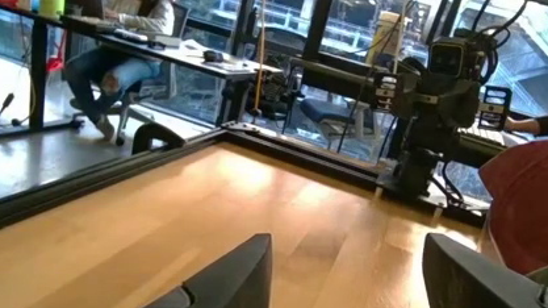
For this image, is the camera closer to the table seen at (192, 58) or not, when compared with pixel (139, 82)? Yes
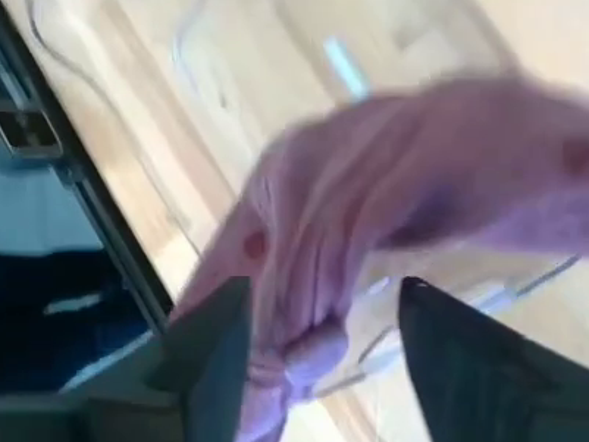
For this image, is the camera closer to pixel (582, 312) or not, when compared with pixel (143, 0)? Yes
